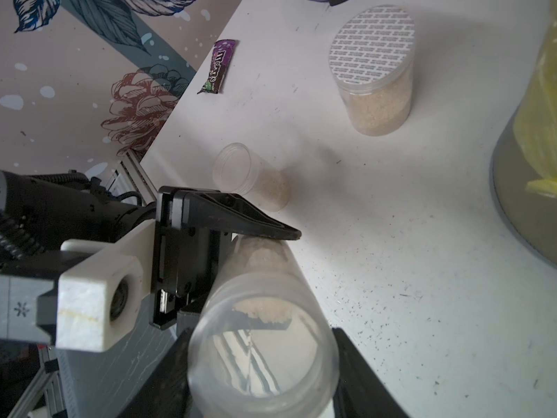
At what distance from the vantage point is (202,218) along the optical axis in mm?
159

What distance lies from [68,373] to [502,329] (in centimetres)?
85.6

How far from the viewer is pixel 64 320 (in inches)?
3.53

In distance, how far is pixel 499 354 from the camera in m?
0.257

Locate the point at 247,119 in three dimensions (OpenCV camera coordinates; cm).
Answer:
(-6.3, -16.7, 46.3)

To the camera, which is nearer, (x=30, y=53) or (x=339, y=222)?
(x=339, y=222)

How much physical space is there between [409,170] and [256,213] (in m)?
0.239

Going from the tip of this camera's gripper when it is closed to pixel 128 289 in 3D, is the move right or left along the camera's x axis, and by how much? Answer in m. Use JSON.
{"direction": "left", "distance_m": 0.069}

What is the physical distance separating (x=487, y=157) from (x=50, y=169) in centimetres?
84.1

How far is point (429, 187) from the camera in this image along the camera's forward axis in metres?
0.311

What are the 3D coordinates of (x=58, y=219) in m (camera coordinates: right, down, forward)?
(-0.155, 0.007, 0.154)

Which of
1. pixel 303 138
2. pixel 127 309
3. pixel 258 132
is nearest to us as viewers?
pixel 127 309

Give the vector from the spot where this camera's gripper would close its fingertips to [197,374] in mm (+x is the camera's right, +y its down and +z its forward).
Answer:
(-21, 2, -18)

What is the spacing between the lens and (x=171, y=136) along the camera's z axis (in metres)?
0.559

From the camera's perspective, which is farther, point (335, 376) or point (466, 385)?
point (466, 385)

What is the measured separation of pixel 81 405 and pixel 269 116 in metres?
0.730

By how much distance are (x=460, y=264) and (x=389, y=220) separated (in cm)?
8.5

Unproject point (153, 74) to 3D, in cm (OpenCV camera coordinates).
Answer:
(-31.8, -31.8, 56.7)

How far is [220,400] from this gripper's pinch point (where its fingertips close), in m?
0.024

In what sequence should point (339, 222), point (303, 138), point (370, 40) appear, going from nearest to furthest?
point (370, 40) < point (339, 222) < point (303, 138)

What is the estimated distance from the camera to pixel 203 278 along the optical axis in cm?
19.2

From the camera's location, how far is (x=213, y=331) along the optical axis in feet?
0.261

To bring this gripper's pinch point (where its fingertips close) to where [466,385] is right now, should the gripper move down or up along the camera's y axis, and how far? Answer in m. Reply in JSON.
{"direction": "down", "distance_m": 0.124}

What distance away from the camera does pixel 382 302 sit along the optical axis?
1.009 feet

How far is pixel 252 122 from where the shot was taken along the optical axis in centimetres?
45.6

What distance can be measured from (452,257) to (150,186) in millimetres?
594

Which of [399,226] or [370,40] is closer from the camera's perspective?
[370,40]
